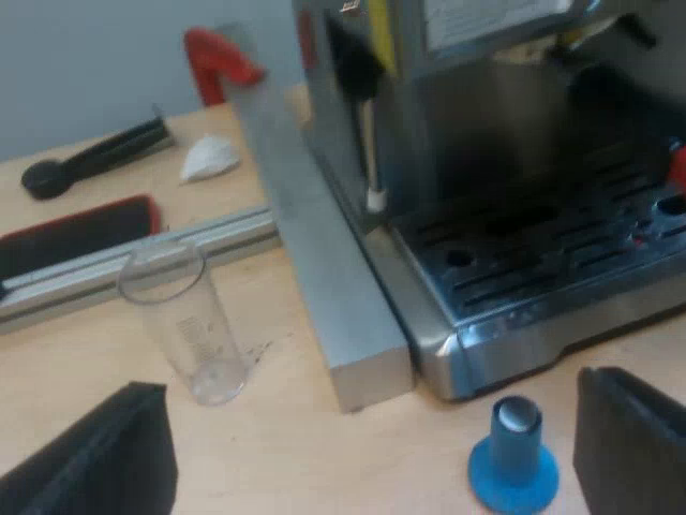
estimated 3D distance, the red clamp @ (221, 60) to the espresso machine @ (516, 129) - 34.4 centimetres
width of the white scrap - 3.8 centimetres
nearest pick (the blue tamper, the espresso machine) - The blue tamper
